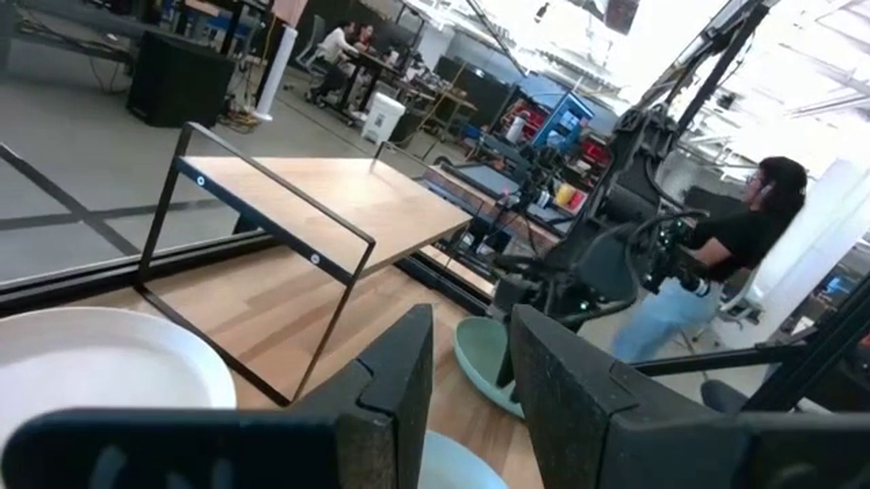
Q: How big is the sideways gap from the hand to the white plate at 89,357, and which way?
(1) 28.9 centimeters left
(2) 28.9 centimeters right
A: (1) 28.9 centimeters left
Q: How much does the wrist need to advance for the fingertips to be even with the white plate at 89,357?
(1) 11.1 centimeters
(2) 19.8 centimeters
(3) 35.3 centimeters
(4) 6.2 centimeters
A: (2) 19.8 centimeters
